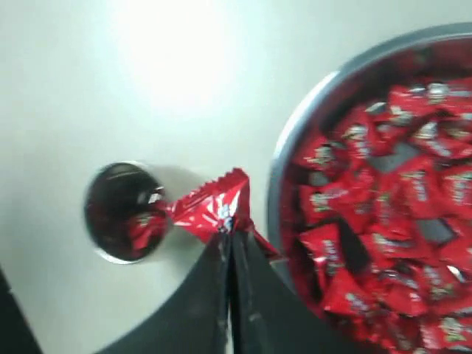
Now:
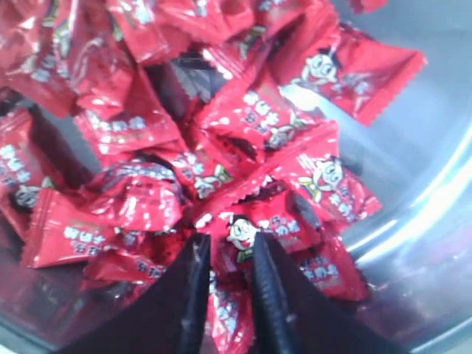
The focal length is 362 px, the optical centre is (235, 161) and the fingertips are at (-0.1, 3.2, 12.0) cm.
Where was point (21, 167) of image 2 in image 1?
[333, 252]
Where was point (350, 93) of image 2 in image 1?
out of view
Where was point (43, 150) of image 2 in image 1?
[341, 247]
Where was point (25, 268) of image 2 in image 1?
[320, 308]
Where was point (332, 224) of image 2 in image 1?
out of view
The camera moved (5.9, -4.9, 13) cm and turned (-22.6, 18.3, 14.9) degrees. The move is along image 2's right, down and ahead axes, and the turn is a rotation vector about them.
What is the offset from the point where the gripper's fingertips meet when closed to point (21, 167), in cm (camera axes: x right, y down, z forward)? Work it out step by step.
In image 1: (333, 252)
Lens distortion: small
Without the rotation = (333, 252) rotated by (22.6, -18.3, -14.9) degrees = (215, 95)
Shift in x = 215 - 21 = 194 px
Pixels from centre = 215 - 235 = -20 px
Depth = (focal length * move right - pixels from centre * move ahead) / shift = (362 * 5.9 - (-20) * 13) / 194 = (2135.8 - (-260)) / 194 = 2395.8 / 194 = 12.3 cm
Right of the camera = (x - centre x) * depth / focal length = (21 - 235) * 12.3 / 362 = -7.3 cm
Down from the camera = (y - centre y) * depth / focal length = (167 - 161) * 12.3 / 362 = 0.2 cm
From the fingertips = (right, down, depth) - fingertips = (-7.3, 0.2, 12.3) - (-0.1, 3.2, 12.0) = (-7.2, -3.0, 0.3) cm
Would closing now pinch that exact spot? no
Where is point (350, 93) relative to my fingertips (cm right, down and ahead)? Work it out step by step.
In image 1: out of view, so can't triangulate
Depth ≈ 11.9 cm
Right of the camera = (x - centre x) * depth / focal length = (350 - 235) * 11.9 / 362 = 3.8 cm
Down from the camera = (y - centre y) * depth / focal length = (93 - 161) * 11.9 / 362 = -2.2 cm
From the fingertips = (right, down, depth) - fingertips = (3.8, -2.2, 11.9) - (-0.1, 3.2, 12.0) = (3.9, -5.4, -0.1) cm
Would closing now pinch that exact spot? no
